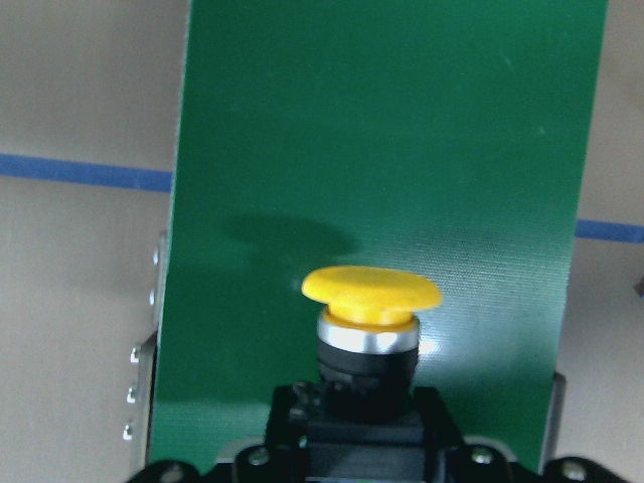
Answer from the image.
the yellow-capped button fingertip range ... 5.0 cm
